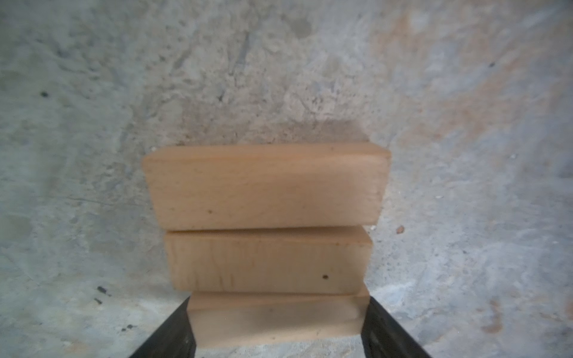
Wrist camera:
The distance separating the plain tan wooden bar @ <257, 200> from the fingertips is 5.6 centimeters.
